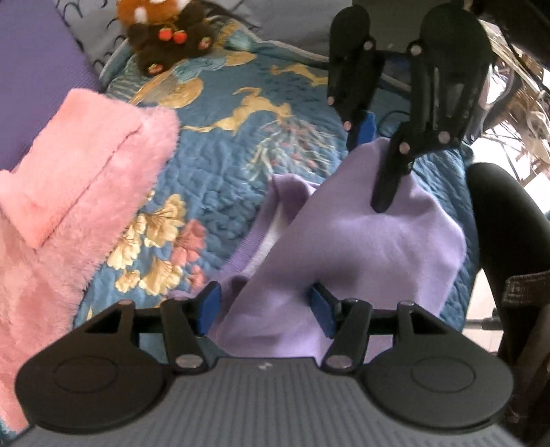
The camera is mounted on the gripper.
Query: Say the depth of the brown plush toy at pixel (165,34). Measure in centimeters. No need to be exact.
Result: About 31 centimeters.
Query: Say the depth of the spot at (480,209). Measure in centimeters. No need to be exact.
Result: About 26 centimeters.
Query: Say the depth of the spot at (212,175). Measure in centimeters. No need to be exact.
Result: About 26 centimeters.
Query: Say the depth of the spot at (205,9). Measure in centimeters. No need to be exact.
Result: About 34 centimeters.
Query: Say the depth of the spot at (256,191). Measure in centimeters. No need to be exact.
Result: About 25 centimeters.
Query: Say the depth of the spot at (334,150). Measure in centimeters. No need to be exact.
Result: About 28 centimeters.
